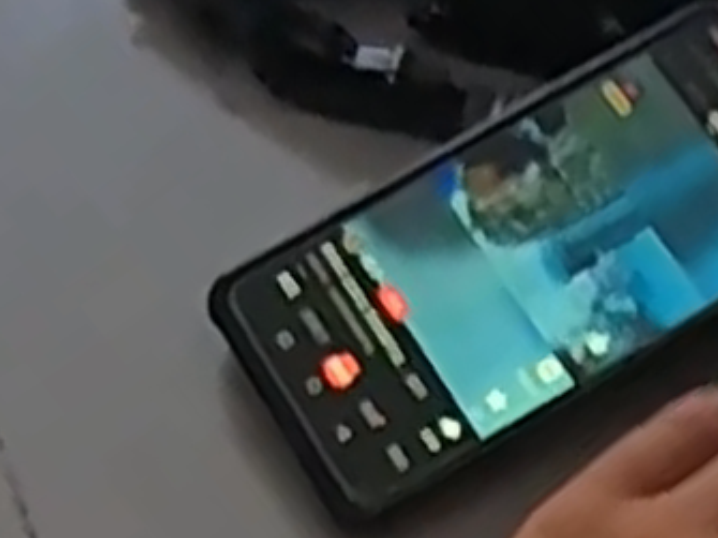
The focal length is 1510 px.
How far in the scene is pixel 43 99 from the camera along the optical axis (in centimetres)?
45.8

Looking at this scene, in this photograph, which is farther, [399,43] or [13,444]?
[399,43]

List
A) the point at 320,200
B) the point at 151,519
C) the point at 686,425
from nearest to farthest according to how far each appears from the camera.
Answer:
the point at 686,425 < the point at 151,519 < the point at 320,200

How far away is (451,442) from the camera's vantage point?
39.2cm

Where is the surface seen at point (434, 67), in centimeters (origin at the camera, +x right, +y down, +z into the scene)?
(2.2, -5.9, 45.6)

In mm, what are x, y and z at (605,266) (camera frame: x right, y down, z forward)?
(66, 0, 407)

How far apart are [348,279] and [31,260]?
9.3 centimetres

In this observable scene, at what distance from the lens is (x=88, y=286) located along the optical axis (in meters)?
0.429

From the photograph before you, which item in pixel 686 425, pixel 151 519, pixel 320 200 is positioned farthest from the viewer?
pixel 320 200

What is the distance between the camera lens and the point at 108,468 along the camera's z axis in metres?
0.396

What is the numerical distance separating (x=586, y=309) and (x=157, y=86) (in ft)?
0.491

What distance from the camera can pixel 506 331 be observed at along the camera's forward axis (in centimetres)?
40.3

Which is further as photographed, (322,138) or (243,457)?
(322,138)

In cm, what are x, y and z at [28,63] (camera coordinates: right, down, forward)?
(-10.0, -6.2, 46.5)

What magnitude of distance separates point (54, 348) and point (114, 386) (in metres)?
0.021

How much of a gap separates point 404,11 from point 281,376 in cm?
12.7

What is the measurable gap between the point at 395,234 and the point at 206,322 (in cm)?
5.8

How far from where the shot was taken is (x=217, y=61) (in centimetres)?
46.5

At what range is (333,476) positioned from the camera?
38.9 centimetres

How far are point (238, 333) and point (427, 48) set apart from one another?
0.111m

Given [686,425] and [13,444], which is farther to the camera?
[13,444]

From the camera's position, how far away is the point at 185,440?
40.3 cm

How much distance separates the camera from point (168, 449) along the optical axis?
40.0 cm
